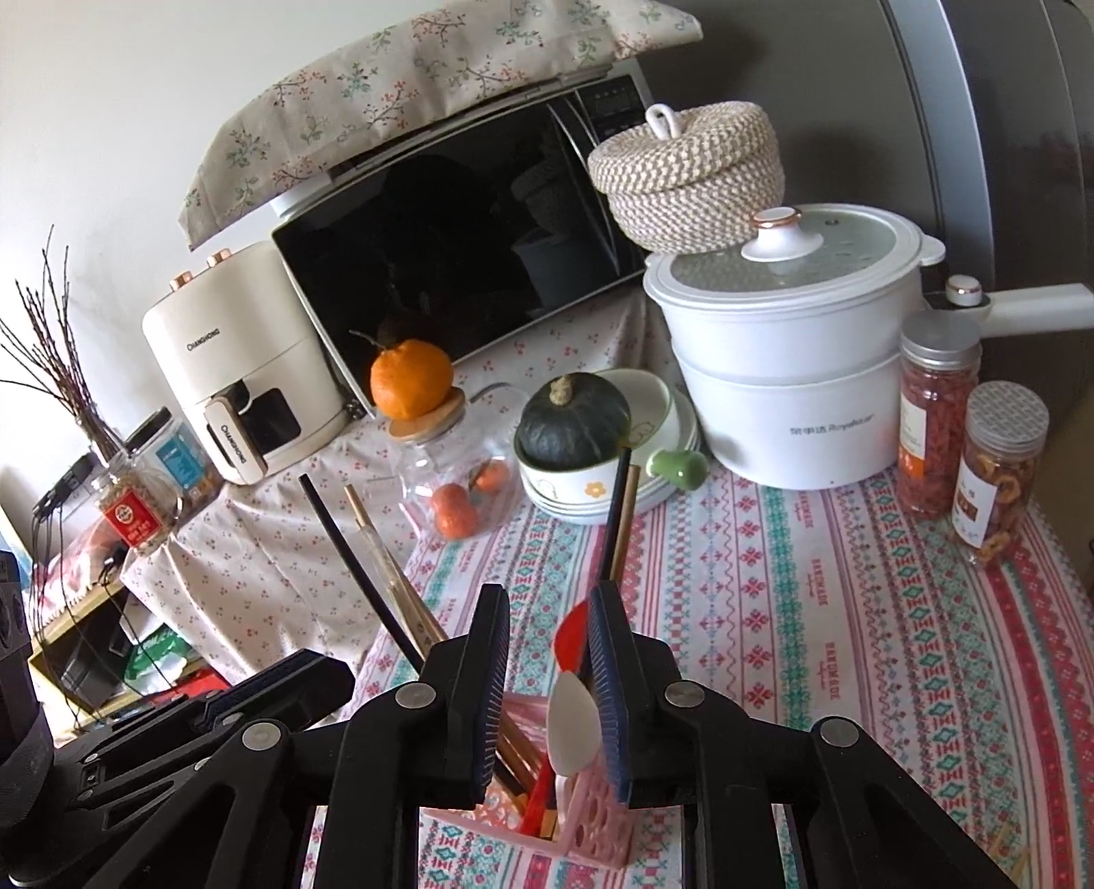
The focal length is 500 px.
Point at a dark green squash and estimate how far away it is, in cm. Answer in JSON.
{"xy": [575, 424], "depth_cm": 42.9}
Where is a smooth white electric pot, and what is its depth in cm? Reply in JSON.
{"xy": [784, 325], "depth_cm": 29.2}
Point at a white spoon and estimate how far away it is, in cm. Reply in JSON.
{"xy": [571, 708], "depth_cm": 17.8}
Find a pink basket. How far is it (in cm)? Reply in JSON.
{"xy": [594, 831], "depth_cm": 19.5}
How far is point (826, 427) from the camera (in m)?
0.33
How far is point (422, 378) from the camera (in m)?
0.46
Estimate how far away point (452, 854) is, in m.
0.26
